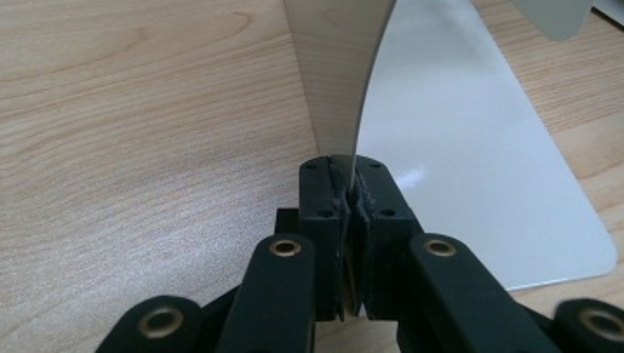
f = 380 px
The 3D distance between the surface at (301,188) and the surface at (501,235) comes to 7.0cm.
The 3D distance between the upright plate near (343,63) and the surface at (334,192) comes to 2.9cm.
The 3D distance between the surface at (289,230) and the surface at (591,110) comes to 13.9cm.
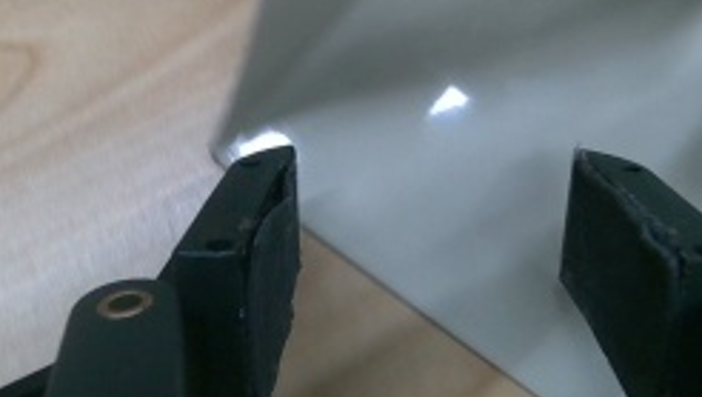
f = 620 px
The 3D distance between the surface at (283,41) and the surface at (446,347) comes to 6.6cm.
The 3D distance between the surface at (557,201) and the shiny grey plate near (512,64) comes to 3.0cm.
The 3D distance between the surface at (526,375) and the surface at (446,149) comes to 4.3cm.
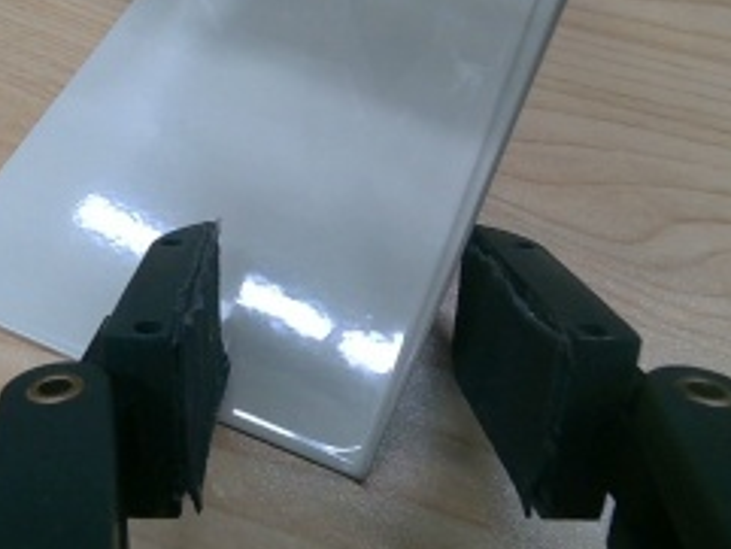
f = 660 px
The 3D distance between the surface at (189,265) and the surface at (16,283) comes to 5.0cm.
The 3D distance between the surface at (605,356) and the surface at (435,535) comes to 4.5cm.
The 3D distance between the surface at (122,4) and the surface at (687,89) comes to 12.8cm.
